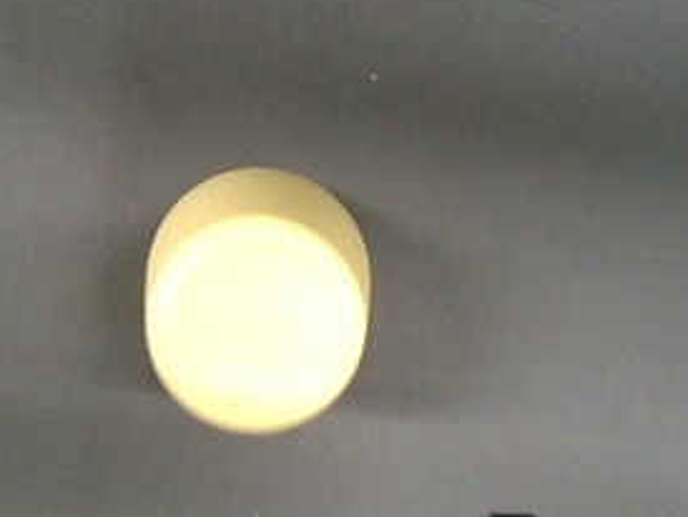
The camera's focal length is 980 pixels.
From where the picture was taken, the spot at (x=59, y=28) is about 12.6 in away.
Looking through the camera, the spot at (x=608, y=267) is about 13.7 in away.
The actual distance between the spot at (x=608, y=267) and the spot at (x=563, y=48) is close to 3.0 in.
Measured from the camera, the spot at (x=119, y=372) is 13.3 in away.
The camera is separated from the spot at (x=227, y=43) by 12.9 in.
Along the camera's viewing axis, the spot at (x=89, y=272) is 13.1 in out.
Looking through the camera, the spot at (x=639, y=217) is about 13.7 in away.
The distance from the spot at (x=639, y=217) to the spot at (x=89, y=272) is 7.5 in.
